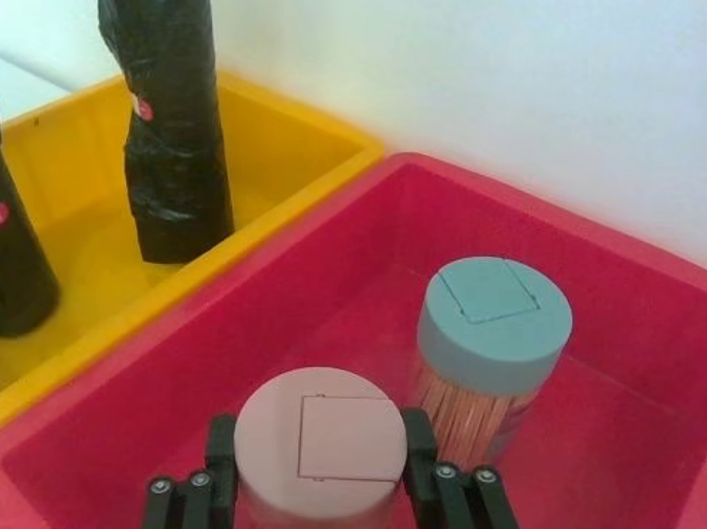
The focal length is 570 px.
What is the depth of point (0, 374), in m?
0.267
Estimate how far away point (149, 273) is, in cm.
31.2
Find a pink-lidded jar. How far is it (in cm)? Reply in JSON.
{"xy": [314, 440], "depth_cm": 15.3}
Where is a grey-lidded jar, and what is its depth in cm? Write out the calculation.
Location: (494, 317)
Opposite edges: (418, 331), (540, 388)
Apparent size = √((540 − 418)² + (388 − 331)²) = 135 px
Real size ≈ 4.4 cm
Depth = focal length × real size / apparent size = 570 × 4.4 / 135 = 18.6 cm
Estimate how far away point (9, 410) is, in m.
0.180
